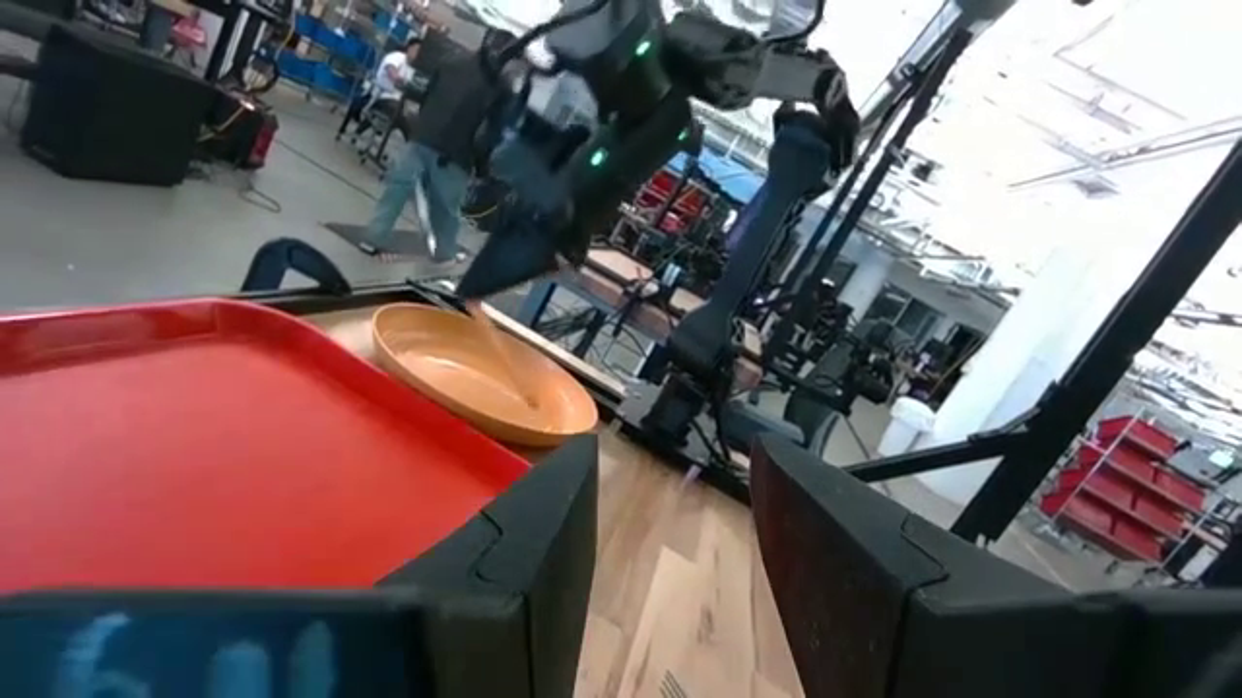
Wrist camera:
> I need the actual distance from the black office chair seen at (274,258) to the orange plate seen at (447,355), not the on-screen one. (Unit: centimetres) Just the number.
19.8
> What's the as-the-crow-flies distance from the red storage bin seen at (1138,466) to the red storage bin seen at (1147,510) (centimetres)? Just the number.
30.8
